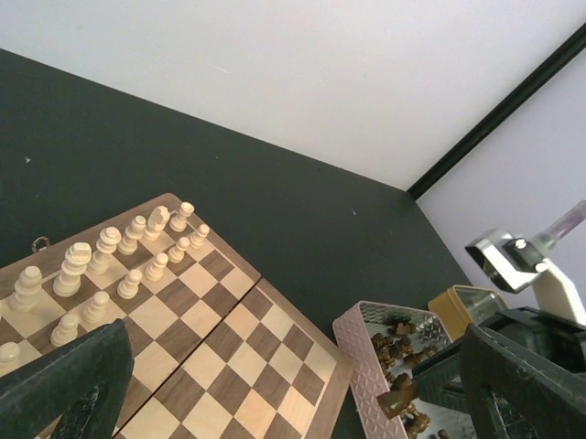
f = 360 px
### In image space from the wrist cam, does the gripper go up or down toward the board at (265, 377)?
down

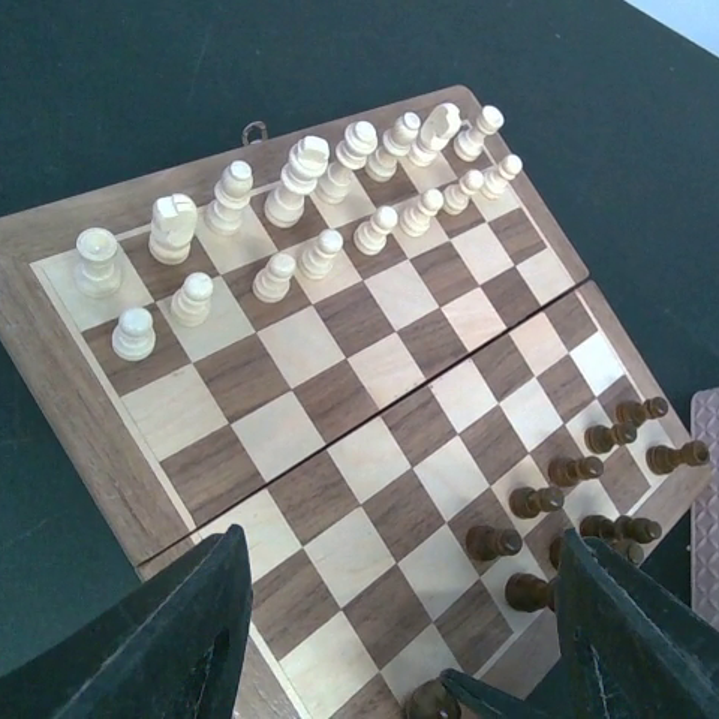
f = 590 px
### In image space from the wrist cam, does the gripper go up or down toward the board at (372, 598)?
down

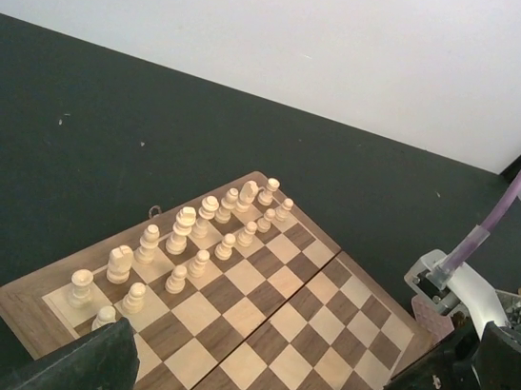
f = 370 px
### In image space from the wrist cam, does the gripper go up or down toward the square checkered wooden board at (330, 347)?
down

